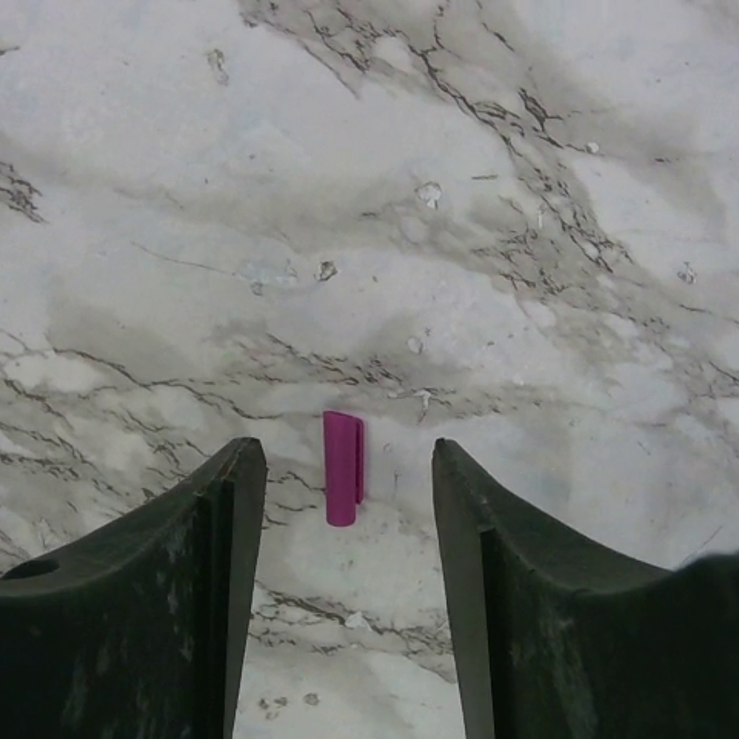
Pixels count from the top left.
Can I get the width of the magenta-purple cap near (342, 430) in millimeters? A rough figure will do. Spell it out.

Fifteen millimetres.

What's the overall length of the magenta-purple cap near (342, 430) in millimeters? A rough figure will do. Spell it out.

Forty-two millimetres.

